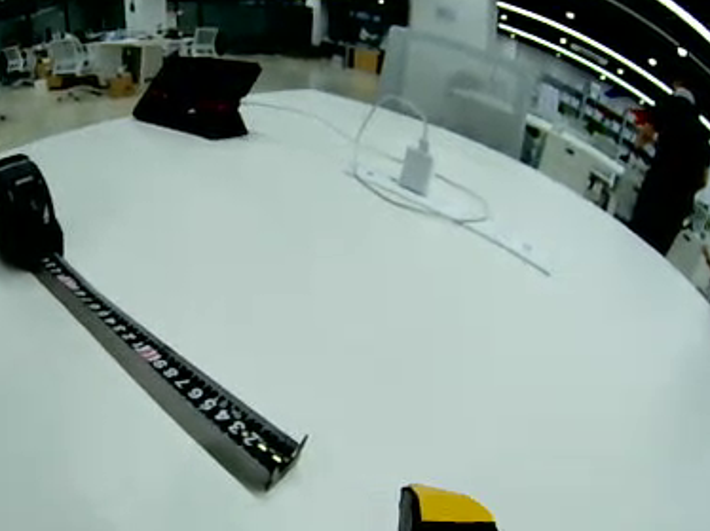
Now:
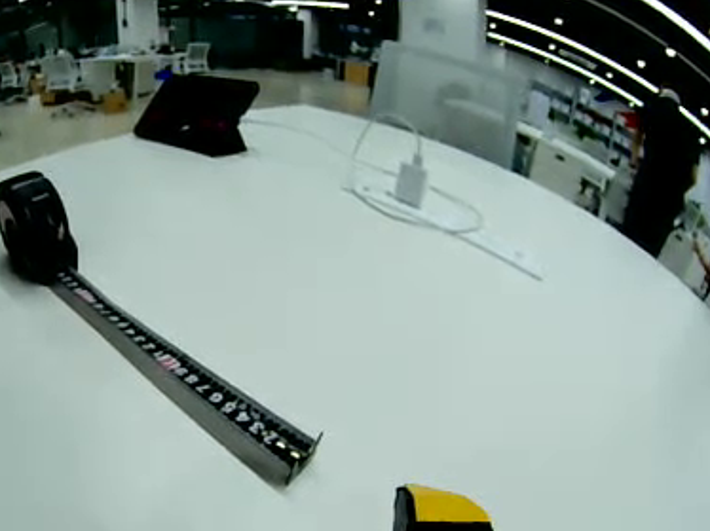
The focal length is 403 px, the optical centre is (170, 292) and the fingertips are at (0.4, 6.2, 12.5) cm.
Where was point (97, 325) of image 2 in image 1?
[78, 313]
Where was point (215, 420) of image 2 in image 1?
[194, 417]
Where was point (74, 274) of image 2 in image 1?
[59, 259]
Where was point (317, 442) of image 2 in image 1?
[302, 446]
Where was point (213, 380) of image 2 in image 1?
[194, 374]
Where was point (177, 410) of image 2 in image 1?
[156, 406]
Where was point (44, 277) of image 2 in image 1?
[29, 263]
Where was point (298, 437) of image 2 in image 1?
[281, 440]
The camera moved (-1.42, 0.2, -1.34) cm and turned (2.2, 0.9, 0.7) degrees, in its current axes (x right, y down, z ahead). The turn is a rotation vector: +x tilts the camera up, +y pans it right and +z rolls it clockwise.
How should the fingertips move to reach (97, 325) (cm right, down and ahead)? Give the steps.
Match in image 1: (78, 313)
Lens distortion: small
Corrected for the turn = (78, 313) rotated by (-2.2, -0.9, -0.7) degrees = (71, 330)
Parallax in x = 71 - 97 = -26 px
Pixels from centre = 71 - 170 = -99 px
Depth = (focal length × move right - pixels from centre × move ahead) / parallax = (403 × (-1.42) - (-99) × (-1.34)) / (-26) = (-572.26 - 132.66) / (-26) = -704.92 / (-26) = 27.1 cm
Right of the camera = (x - centre x) × depth / focal length = (97 - 170) × 27.1 / 403 = -4.9 cm
Down from the camera = (y - centre y) × depth / focal length = (325 - 292) × 27.1 / 403 = 2.2 cm
Offset = (right, down, depth) - fingertips = (-4.9, 2.2, 27.1) - (0.4, 6.2, 12.5) = (-5.3, -4.0, 14.6) cm
Is that point where the fingertips would close? no
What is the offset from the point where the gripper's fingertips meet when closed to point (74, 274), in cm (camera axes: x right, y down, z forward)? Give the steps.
Match in image 1: (59, 259)
Lens distortion: small
Corrected for the turn = (59, 259) rotated by (-2.2, -0.9, -0.7) degrees = (52, 276)
Parallax in x = 52 - 74 = -22 px
Pixels from centre = 52 - 170 = -118 px
Depth = (focal length × move right - pixels from centre × move ahead) / parallax = (403 × (-1.42) - (-118) × (-1.34)) / (-22) = (-572.26 - 158.12) / (-22) = -730.38 / (-22) = 33.2 cm
Right of the camera = (x - centre x) × depth / focal length = (74 - 170) × 33.2 / 403 = -7.9 cm
Down from the camera = (y - centre y) × depth / focal length = (274 - 292) × 33.2 / 403 = -1.5 cm
Offset = (right, down, depth) - fingertips = (-7.9, -1.5, 33.2) - (0.4, 6.2, 12.5) = (-8.3, -7.7, 20.7) cm
Is that point where the fingertips would close? no
